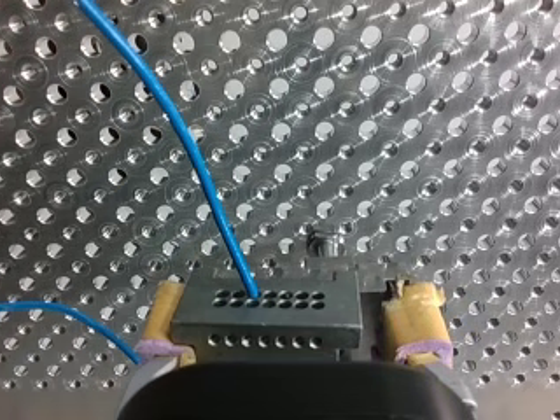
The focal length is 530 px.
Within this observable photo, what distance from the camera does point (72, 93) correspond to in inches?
9.54

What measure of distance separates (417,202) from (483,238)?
0.040 metres

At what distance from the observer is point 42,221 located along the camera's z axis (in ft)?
0.888

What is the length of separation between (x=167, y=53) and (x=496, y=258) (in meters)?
0.188

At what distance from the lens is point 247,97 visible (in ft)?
0.784

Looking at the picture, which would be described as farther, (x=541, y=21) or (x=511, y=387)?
(x=511, y=387)

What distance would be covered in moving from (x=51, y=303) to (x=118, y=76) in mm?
130

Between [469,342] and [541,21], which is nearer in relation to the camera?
[541,21]

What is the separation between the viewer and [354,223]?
26.3 cm

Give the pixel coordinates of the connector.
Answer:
(268, 324)

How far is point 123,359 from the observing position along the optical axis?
0.307 meters

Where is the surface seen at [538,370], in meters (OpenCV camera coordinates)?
(0.147, 0.091, 0.297)

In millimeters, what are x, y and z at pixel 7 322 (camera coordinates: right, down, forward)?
(-152, 63, 299)

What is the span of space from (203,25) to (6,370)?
0.233 m

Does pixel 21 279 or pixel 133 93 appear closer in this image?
pixel 133 93

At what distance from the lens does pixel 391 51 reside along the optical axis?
22.8 centimetres

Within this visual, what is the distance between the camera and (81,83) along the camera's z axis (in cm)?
24.0

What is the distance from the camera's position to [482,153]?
0.804 feet
